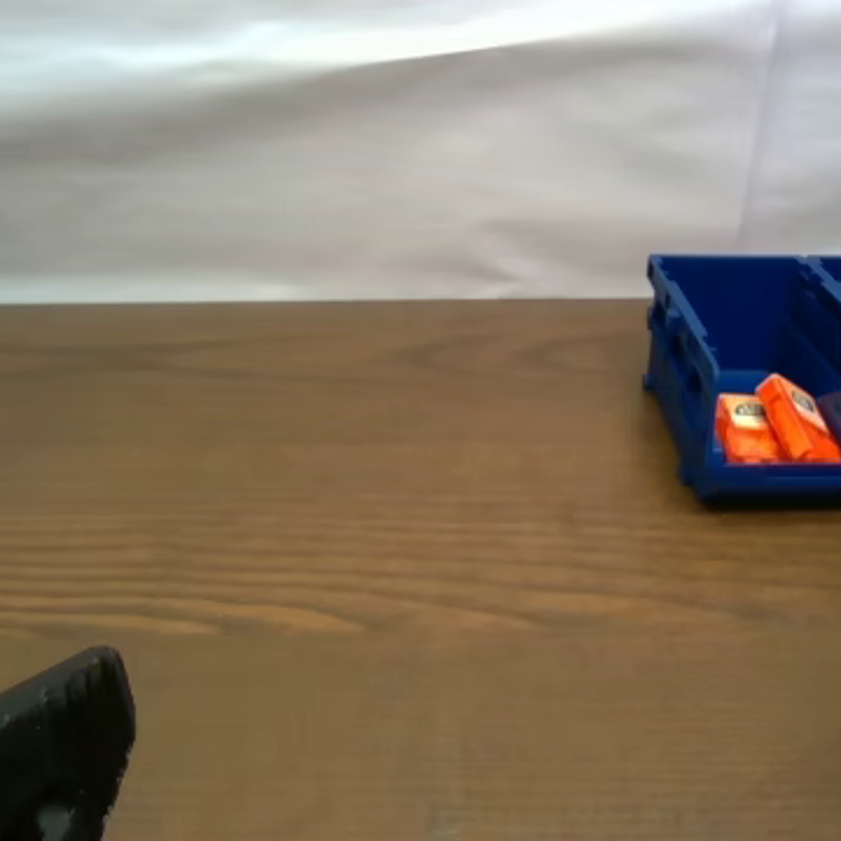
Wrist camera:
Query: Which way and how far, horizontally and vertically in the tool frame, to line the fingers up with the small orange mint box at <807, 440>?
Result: 0.149 m to the right; 0.107 m down.
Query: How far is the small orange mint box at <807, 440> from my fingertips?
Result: 0.336 m.
